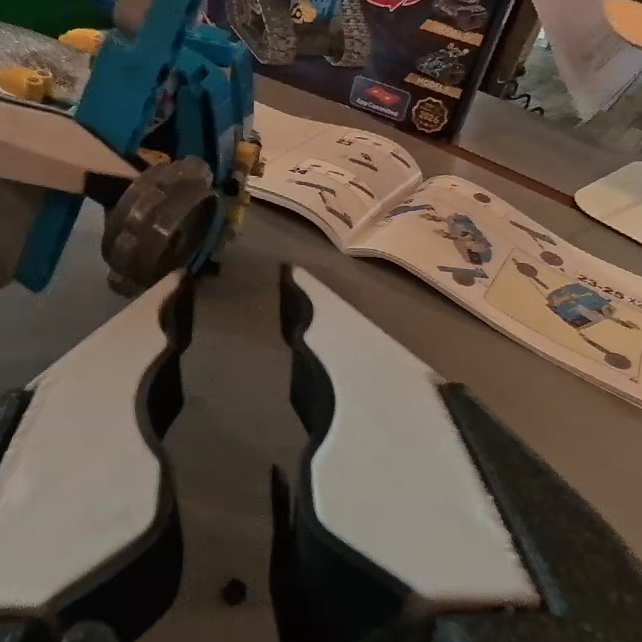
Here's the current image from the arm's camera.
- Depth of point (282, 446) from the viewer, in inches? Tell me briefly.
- Relative to the camera, point (282, 446) sits at a depth of 9.6 inches.
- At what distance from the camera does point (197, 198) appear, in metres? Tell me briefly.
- Measured from the camera, point (197, 198) is 0.133 metres away.
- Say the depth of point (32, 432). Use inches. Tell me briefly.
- The depth of point (32, 432) is 3.1 inches.
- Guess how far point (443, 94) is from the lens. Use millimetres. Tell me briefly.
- The estimated depth of point (443, 94) from the camera is 501 millimetres.
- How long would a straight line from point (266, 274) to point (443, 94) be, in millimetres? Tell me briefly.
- The distance from point (266, 274) to point (443, 94) is 270 millimetres.
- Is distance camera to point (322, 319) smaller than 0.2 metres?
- Yes.
